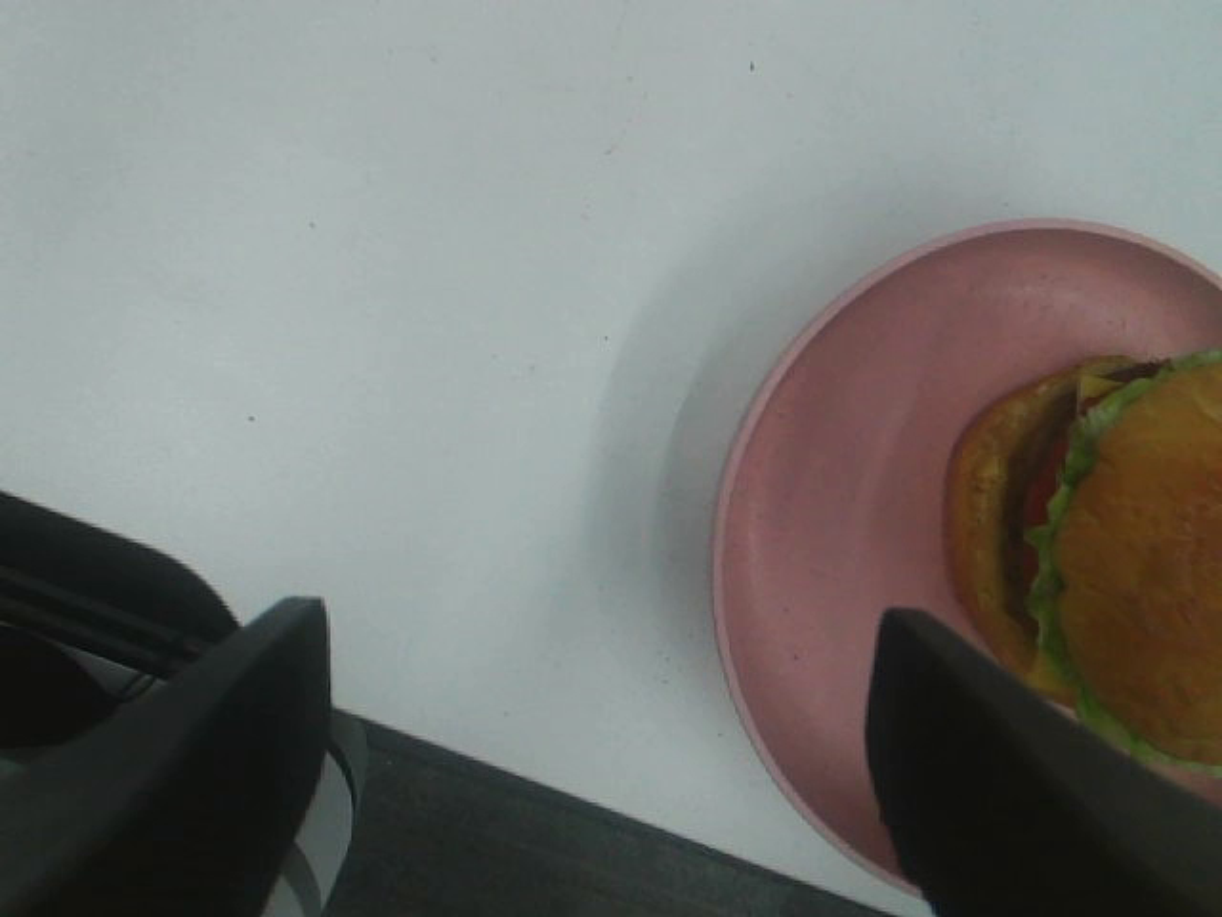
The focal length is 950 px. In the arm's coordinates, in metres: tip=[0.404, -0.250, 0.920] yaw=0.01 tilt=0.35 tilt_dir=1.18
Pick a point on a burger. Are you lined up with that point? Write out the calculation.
Burger: at (1083, 482)
Spot straight below the gripper: (518, 503)
Gap right in the picture ≈ 0.138 m
Gap up in the picture ≈ 0.013 m
Picture right, in the arm's axes = (cos(yaw), sin(yaw)) = (cos(0.01), sin(0.01)) = (1.000, 0.010)
Picture up, in the arm's axes = (-sin(yaw), cos(yaw)) = (-0.010, 1.000)
Move = gap right × picture right + gap up × picture up = 0.138 × (1.000, 0.010) + 0.013 × (-0.010, 1.000) = (0.138, 0.014) m
Goal = tip + move = (0.404, -0.250) + (0.138, 0.014) = (0.542, -0.236) m
Length of the move = √(0.138² + 0.014²) = 0.139 m
Lined up (within 0.02 m)? 0.139 ≥ 0.02, so no
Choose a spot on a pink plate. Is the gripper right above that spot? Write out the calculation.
Pink plate: at (829, 514)
Spot straight below the gripper: (518, 503)
Gap right in the picture ≈ 0.095 m
Gap up in the picture ≈ -0.003 m
Picture right, in the arm's axes = (cos(yaw), sin(yaw)) = (cos(0.01), sin(0.01)) = (1.000, 0.010)
Picture up, in the arm's axes = (-sin(yaw), cos(yaw)) = (-0.010, 1.000)
Move = gap right × picture right + gap up × picture up = 0.095 × (1.000, 0.010) + (-0.003) × (-0.010, 1.000) = (0.095, -0.002) m
Goal = tip + move = (0.404, -0.250) + (0.095, -0.002) = (0.499, -0.252) m
Length of the move = √(0.095² + (-0.002)²) = 0.095 m
Lined up (within 0.02 m)? 0.095 ≥ 0.02, so no
